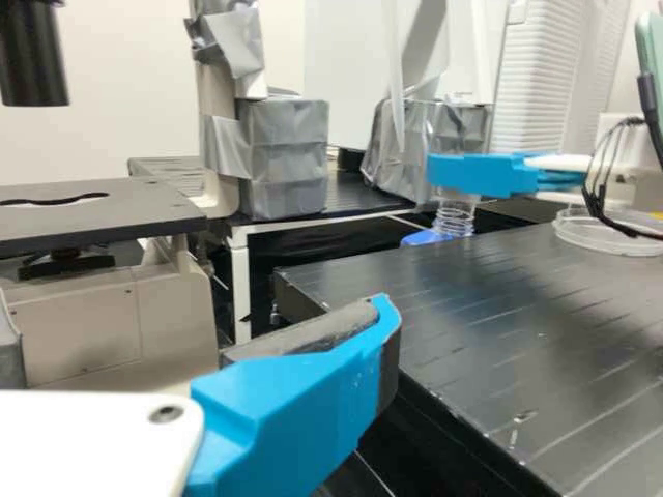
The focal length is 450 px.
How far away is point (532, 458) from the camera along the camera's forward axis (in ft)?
0.531

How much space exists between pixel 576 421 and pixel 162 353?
12.86 inches

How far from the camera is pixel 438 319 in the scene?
26.2 centimetres

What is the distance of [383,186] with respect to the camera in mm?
575

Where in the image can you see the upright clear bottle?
[454, 218]

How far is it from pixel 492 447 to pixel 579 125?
0.640m

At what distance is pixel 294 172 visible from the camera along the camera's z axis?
1.421ft

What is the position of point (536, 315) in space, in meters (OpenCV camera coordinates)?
(0.122, 0.040, 0.272)

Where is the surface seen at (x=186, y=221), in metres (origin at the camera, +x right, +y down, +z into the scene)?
(-0.110, -0.021, 0.345)

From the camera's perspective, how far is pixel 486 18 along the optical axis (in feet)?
1.710

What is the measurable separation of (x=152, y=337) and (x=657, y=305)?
14.80 inches

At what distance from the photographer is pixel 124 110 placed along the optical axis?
1.005 m

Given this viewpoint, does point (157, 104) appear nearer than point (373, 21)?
No

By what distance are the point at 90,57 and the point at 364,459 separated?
1006mm

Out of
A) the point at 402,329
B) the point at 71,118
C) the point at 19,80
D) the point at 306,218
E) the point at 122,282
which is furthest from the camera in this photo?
the point at 71,118

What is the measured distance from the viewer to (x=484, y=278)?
1.075 ft

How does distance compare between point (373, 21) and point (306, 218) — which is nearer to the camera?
point (306, 218)

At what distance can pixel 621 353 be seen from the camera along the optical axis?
9.21 inches
